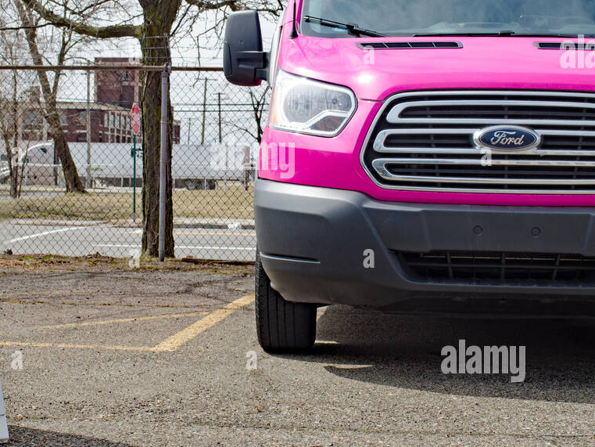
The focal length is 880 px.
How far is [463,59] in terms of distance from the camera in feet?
13.4

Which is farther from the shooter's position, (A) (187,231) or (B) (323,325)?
(A) (187,231)

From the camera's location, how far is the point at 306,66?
169 inches

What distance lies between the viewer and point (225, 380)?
4218mm

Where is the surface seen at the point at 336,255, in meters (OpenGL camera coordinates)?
(0.18, -0.14, -3.99)

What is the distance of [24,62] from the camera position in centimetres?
2205

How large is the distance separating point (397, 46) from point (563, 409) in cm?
184

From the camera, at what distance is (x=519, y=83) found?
3.98 metres

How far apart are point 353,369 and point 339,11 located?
6.21ft

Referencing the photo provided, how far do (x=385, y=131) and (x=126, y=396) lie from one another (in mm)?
1660

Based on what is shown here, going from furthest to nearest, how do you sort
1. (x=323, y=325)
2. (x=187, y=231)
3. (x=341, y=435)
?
(x=187, y=231) → (x=323, y=325) → (x=341, y=435)

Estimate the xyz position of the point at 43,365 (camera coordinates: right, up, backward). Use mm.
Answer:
(-1320, -739, -4524)

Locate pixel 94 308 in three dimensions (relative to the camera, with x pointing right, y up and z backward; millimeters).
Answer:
(-1531, -639, -6591)

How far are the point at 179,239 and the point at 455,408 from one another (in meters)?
10.0

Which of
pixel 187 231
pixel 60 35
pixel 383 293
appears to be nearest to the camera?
pixel 383 293

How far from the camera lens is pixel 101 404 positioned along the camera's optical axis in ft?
12.4

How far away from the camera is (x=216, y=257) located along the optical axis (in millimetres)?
11053

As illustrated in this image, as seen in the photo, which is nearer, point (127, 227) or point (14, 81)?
point (127, 227)

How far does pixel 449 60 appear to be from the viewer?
13.4 ft

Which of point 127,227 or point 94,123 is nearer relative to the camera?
point 127,227

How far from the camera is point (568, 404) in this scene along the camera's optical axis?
3.90 meters

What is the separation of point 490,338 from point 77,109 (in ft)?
59.7

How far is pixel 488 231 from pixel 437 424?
2.89 ft
